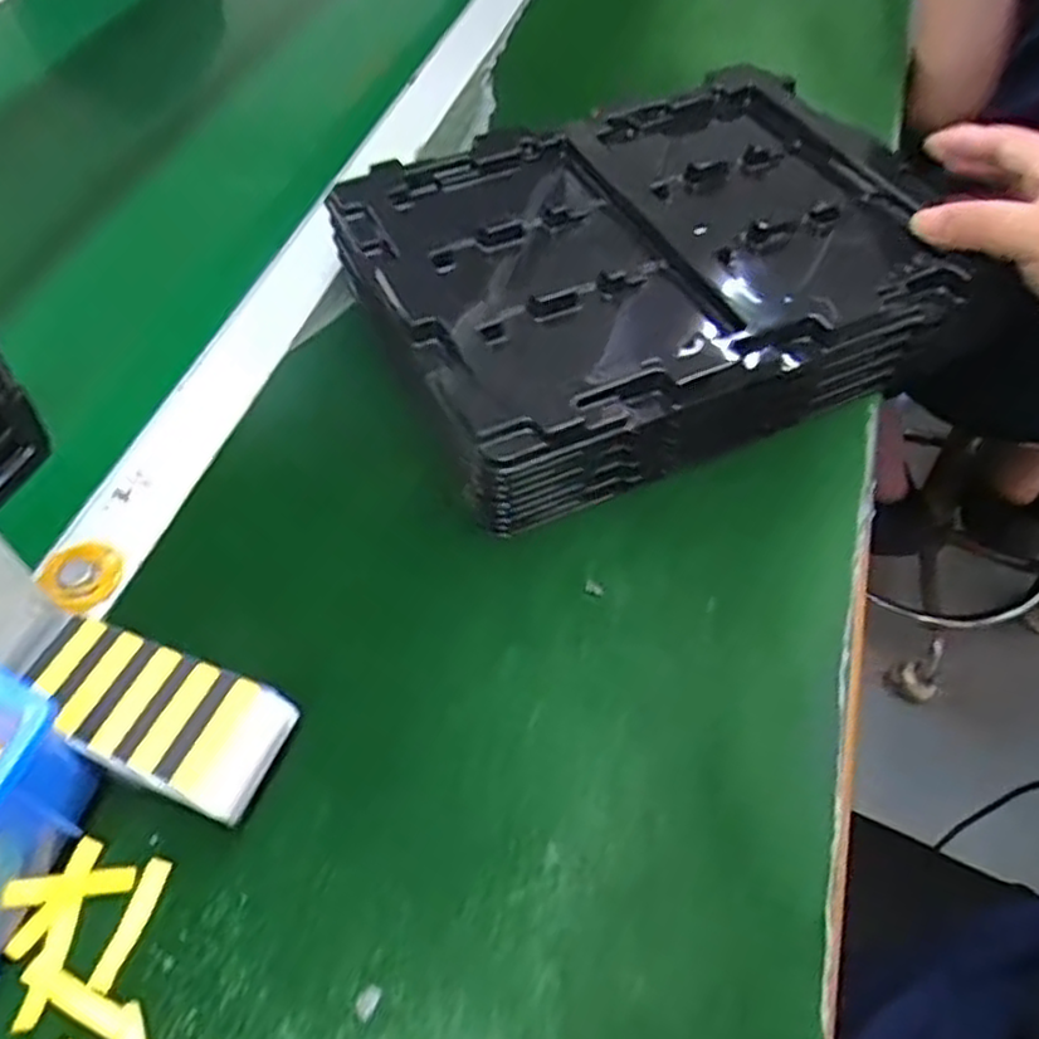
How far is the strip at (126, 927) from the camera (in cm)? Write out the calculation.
Opposite edges: (164, 859), (97, 992)
Real size ≈ 4.8 cm
Apparent size = √((164 - 97)² + (992 - 859)²) = 149 px
Focal length ≈ 860 px
Distance = focal length × real size / apparent size = 860 × 4.8 / 149 = 27.7 cm
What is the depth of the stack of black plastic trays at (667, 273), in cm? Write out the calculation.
Opposite edges: (410, 371), (940, 171)
Real size ≈ 27.8 cm
Apparent size = √((940 - 410)² + (371 - 171)²) = 566 px
Distance = focal length × real size / apparent size = 860 × 27.8 / 566 = 42.2 cm
